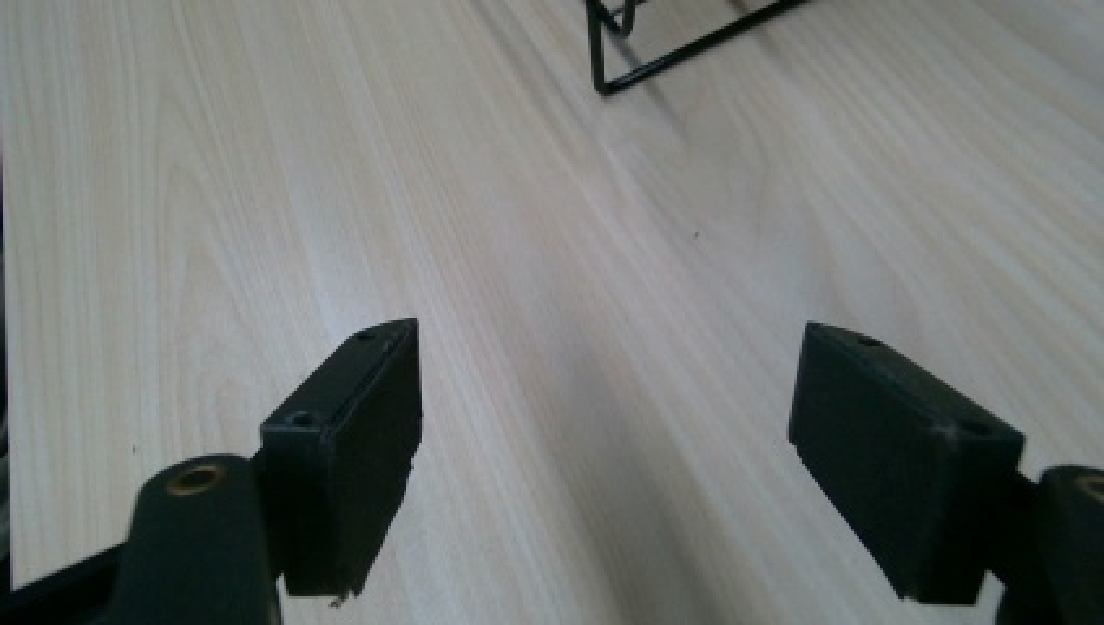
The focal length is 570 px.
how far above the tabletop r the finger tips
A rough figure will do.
50 millimetres
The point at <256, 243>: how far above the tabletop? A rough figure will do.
0 millimetres
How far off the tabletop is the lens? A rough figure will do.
158 millimetres
